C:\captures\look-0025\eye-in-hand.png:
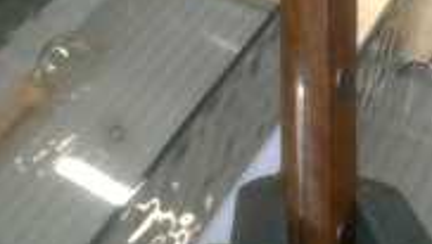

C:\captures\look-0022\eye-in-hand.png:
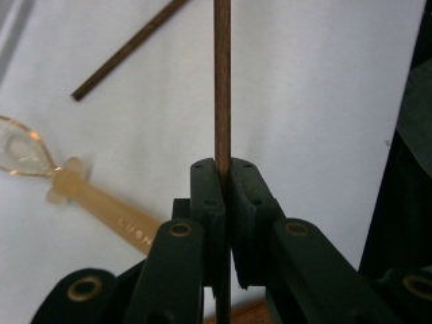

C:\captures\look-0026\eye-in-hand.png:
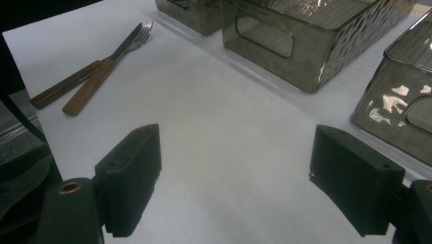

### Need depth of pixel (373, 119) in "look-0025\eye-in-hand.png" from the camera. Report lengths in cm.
Pixel (373, 119) in "look-0025\eye-in-hand.png" sits about 27.2 centimeters away.

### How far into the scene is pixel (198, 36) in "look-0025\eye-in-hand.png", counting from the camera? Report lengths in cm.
About 32.5 centimeters from the camera.

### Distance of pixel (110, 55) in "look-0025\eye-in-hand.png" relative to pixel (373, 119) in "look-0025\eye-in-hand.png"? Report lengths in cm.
approx 16.1 centimeters

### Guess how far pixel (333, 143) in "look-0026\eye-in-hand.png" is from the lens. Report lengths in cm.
8.5 centimeters.

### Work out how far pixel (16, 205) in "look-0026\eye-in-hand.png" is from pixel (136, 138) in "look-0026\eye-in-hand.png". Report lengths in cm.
Best guess: 25.6 centimeters.

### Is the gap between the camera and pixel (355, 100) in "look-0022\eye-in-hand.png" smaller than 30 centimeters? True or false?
True

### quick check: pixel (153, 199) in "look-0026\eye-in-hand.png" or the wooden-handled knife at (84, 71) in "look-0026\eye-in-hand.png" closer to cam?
The nearer one is pixel (153, 199) in "look-0026\eye-in-hand.png".

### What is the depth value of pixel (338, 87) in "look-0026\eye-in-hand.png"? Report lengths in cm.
Estimated at 25.1 centimeters.

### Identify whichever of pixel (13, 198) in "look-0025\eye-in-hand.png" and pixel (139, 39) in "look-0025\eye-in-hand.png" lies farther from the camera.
Pixel (139, 39) in "look-0025\eye-in-hand.png" sits farther back.

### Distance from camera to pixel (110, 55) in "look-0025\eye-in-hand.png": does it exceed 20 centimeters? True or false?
True

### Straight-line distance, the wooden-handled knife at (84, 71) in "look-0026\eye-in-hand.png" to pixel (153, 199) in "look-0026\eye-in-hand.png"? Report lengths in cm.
Close to 21.4 centimeters.

